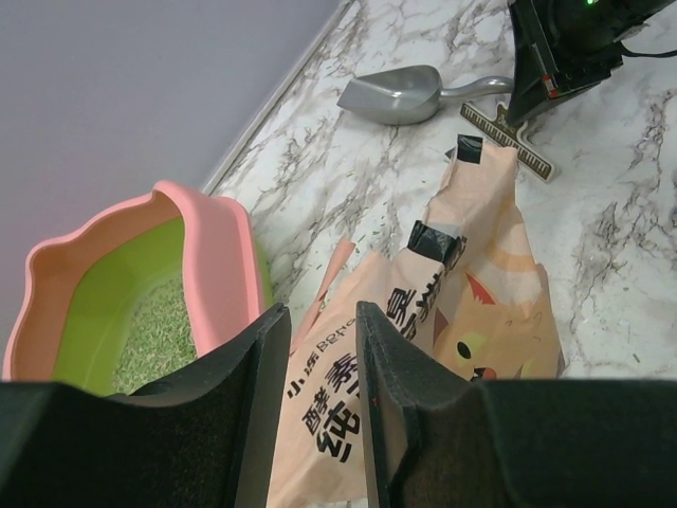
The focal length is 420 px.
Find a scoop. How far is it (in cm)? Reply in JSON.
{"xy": [405, 95], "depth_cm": 51.6}
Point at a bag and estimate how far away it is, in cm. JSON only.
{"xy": [463, 291], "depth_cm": 27.4}
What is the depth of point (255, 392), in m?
0.10
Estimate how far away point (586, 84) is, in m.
0.35
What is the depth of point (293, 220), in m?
0.54
